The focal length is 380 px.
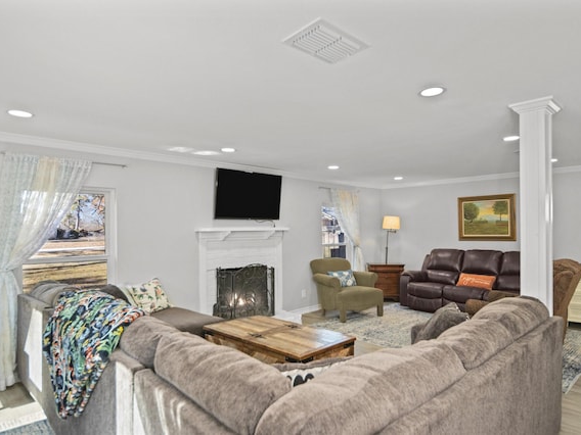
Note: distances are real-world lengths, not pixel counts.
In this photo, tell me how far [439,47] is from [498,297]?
3.43 m

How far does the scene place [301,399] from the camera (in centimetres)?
105

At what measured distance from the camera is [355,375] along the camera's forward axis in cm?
122

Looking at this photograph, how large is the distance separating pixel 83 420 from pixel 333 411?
69.3 inches

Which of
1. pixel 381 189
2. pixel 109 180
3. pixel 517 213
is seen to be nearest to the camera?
pixel 109 180

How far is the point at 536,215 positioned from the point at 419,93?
3.62 feet

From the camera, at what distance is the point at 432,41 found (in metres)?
1.74

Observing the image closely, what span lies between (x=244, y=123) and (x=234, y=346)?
1.94 m

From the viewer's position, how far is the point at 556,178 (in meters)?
5.62

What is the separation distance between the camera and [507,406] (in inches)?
63.9

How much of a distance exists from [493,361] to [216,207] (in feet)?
13.1

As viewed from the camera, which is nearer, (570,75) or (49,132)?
(570,75)

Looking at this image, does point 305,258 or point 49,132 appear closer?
point 49,132

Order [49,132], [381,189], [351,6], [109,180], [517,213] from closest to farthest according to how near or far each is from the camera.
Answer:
[351,6]
[49,132]
[109,180]
[517,213]
[381,189]

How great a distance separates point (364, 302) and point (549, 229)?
135 inches

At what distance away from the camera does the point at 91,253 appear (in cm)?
413

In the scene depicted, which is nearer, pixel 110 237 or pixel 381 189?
pixel 110 237

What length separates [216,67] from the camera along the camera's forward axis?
2.06 m

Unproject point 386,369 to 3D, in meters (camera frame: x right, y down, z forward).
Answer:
(0.32, 0.50, 1.26)

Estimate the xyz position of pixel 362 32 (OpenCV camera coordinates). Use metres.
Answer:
(0.32, -0.81, 1.67)

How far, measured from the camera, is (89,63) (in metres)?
2.01

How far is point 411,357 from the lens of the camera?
136cm

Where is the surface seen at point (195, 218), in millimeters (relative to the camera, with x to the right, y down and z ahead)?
(-1197, 7, 4886)
